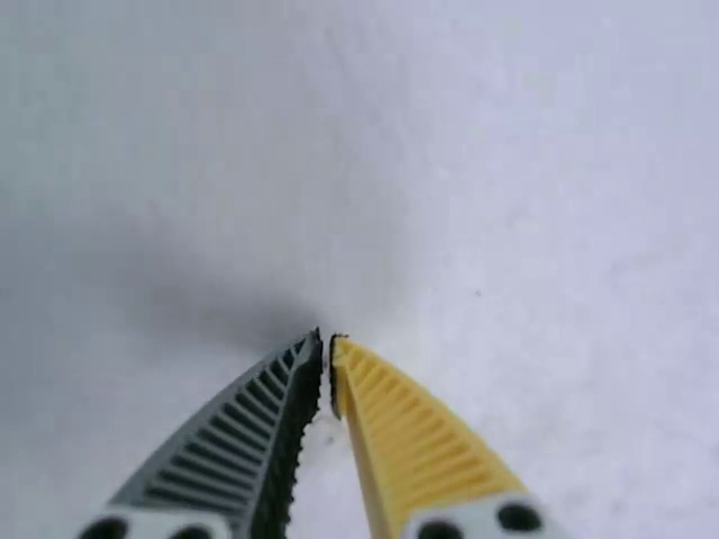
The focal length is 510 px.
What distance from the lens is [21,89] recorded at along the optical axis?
4.44 inches

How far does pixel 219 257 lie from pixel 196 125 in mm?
31

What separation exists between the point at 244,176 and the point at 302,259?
0.080ft

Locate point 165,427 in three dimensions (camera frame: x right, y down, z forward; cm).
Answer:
(-4.9, 3.9, 12.7)

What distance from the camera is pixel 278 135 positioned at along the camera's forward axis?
123 mm

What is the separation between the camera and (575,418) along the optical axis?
145mm

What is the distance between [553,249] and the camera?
14.1 cm

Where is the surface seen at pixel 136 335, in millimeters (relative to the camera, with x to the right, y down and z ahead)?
(-55, 16, 123)

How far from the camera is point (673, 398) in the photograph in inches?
5.97

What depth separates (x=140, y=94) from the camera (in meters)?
0.117

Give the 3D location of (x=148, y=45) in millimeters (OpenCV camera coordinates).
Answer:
(-49, -51, 116)

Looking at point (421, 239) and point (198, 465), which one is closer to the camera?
point (198, 465)

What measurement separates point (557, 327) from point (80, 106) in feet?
0.435

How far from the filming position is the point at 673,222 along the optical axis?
0.149 meters

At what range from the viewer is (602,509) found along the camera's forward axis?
0.148 m

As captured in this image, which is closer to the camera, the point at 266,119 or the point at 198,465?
the point at 198,465

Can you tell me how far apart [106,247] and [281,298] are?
0.042 m

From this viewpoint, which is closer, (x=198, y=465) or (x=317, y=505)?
(x=198, y=465)

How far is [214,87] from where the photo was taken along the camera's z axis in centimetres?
11.9

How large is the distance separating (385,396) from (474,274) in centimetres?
4.5
